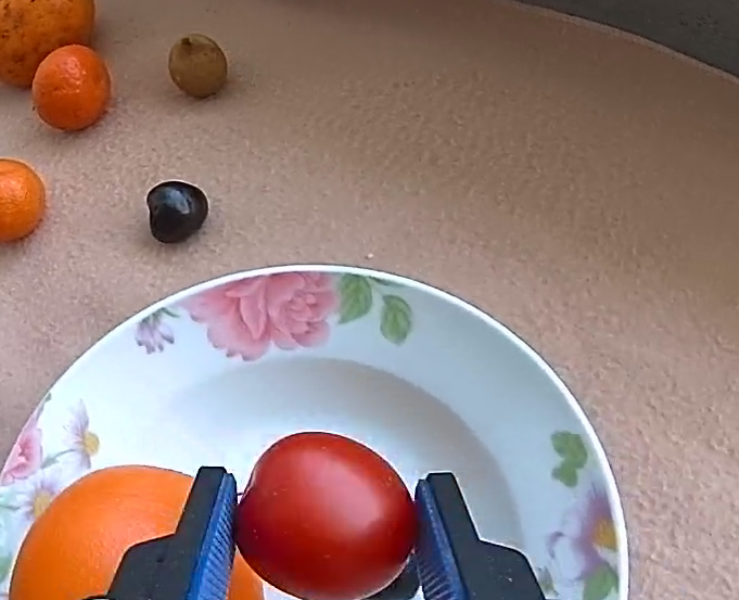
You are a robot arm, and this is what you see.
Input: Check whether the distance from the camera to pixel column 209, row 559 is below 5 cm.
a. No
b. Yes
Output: a.
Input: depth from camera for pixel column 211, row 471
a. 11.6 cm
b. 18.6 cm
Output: a.
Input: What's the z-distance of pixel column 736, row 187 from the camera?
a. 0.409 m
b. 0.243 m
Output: b.
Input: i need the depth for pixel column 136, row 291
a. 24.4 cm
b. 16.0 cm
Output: a.
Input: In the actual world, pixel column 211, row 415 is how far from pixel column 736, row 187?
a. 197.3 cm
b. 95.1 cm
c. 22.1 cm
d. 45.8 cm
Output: c.
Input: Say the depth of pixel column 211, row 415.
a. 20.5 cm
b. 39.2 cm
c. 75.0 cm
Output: a.
